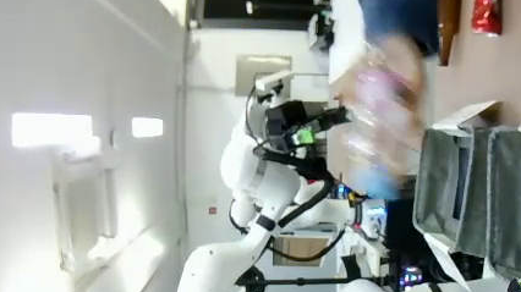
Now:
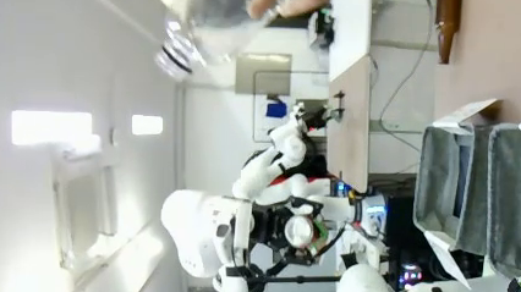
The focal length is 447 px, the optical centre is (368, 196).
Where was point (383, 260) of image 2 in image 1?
[383, 262]
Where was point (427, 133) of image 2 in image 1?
[426, 135]
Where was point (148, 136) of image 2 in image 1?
[148, 138]
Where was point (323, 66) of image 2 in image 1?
[323, 68]
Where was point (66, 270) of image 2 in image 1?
[66, 272]
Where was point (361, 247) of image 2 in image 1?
[361, 249]
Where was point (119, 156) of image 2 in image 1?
[119, 159]
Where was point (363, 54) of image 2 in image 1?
[363, 56]
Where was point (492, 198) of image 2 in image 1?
[491, 200]
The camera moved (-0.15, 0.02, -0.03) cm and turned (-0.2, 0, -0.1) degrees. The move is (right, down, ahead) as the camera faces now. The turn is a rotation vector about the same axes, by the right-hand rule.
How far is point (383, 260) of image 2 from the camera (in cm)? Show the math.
In image 1: (383, 262)
Lens distortion: small
Corrected for the turn = (383, 262) rotated by (0.2, 0, 0.1) degrees = (383, 260)
Shift in x = 383 − 383 = 0 px, too small to triangulate
Estimated depth ≈ 206.0 cm
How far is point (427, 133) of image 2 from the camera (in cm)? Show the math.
In image 1: (426, 135)
Lens distortion: small
Corrected for the turn = (426, 135) rotated by (0.2, 0, 0.1) degrees = (426, 134)
Shift in x = 426 − 427 = -1 px, too small to triangulate
Estimated depth ≈ 96.0 cm
